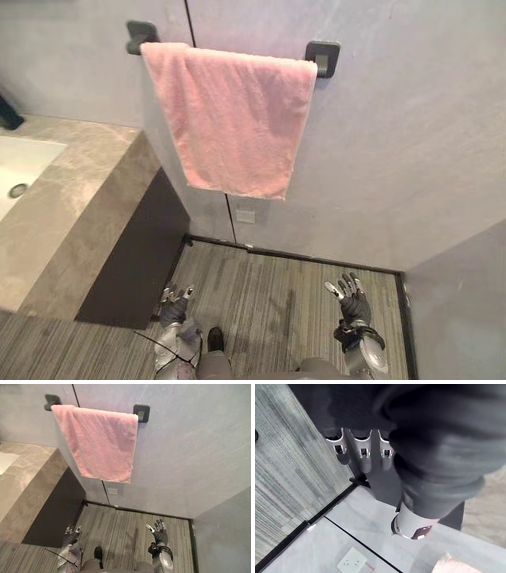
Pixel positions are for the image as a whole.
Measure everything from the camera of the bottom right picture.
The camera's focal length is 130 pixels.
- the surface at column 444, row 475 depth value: 6.4 centimeters
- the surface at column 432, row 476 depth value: 6.7 centimeters
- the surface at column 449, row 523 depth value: 45.4 centimeters
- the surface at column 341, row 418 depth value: 7.8 centimeters
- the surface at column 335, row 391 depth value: 6.5 centimeters
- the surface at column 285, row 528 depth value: 63.7 centimeters
